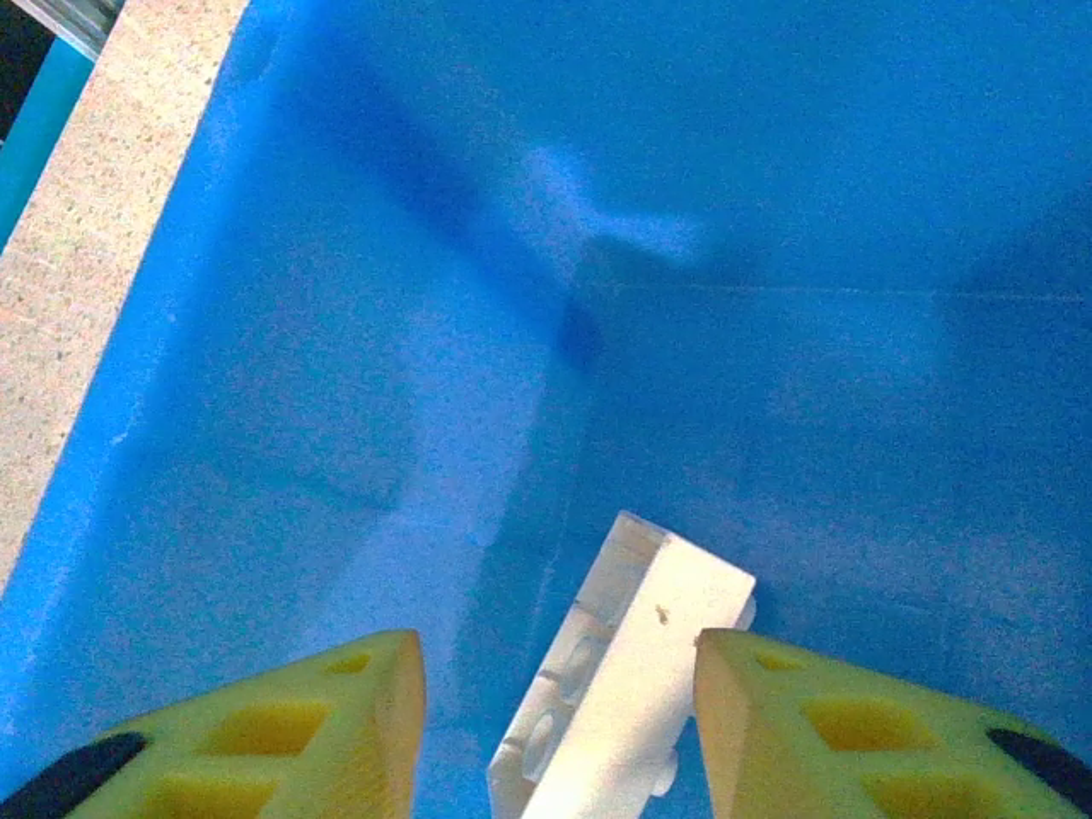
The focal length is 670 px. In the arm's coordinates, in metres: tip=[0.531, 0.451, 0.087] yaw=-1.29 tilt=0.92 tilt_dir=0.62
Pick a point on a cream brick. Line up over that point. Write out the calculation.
Cream brick: pixel (623, 683)
Spot straight below the gripper: (616, 669)
Error right in the picture ≈ 0.000 m
Error up in the picture ≈ -0.002 m
Picture right, in the arm's axes = (cos(yaw), sin(yaw)) = (cos(-1.29), sin(-1.29)) = (0.277, -0.961)
Picture up, in the arm's axes = (-sin(yaw), cos(yaw)) = (0.961, 0.277)
Move = error right · picture right + error up · picture up = 0.000 · (0.277, -0.961) + (-0.002) · (0.961, 0.277) = (-0.002, -0.001) m
Goal = tip + move = (0.531, 0.451) + (-0.002, -0.001) = (0.529, 0.450) m
Length of the move = √((-0.002)² + (-0.001)²) = 0.002 m
Lined up already (within 0.02 m)? 0.002 < 0.02, so yes
